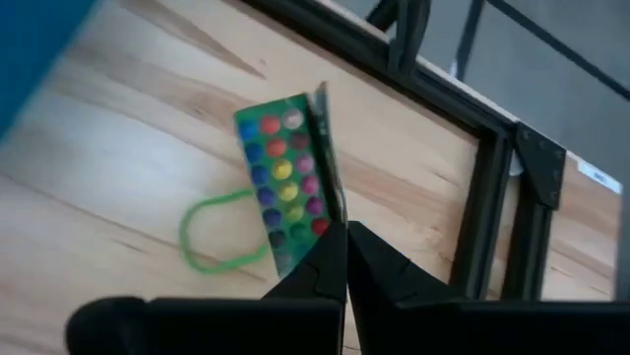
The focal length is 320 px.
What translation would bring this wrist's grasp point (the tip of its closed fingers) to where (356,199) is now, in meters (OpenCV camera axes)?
(0.021, -0.003, 0.132)

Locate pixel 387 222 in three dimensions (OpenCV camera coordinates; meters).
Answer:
(0.056, 0.033, 0.247)

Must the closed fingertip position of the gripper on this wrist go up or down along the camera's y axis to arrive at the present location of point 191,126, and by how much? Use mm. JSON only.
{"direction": "up", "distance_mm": 53}

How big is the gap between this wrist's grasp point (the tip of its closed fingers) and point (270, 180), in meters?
0.04

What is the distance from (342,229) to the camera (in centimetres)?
9.7

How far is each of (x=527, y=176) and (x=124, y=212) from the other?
31.8cm

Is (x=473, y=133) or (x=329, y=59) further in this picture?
(x=473, y=133)

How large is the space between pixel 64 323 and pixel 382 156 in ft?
0.75

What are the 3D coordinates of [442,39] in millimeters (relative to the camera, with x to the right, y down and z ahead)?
(598, -652, 1491)

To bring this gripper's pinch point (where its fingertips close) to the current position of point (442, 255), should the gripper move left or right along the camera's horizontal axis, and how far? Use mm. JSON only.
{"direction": "right", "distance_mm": 93}

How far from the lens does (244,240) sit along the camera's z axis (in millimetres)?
209

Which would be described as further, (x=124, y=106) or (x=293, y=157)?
(x=124, y=106)

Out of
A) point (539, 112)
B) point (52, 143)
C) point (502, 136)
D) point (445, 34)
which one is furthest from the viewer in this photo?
point (539, 112)

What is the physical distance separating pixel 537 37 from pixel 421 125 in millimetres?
2005

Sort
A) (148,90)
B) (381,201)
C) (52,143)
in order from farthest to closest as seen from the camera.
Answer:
1. (381,201)
2. (148,90)
3. (52,143)

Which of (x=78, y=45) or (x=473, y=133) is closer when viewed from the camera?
(x=78, y=45)

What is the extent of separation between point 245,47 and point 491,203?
23.6cm

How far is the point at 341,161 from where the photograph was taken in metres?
0.24

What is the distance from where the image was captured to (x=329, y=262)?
0.07 meters

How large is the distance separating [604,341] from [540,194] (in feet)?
0.97

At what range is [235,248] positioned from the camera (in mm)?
206

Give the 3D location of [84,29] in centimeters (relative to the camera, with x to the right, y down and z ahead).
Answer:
(-14.3, -9.3, 19.7)

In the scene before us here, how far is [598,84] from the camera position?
1.88 m

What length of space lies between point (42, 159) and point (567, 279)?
16.71 inches

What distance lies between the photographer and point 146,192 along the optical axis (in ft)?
0.64

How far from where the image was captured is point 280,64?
0.781 ft

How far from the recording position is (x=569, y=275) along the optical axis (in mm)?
302
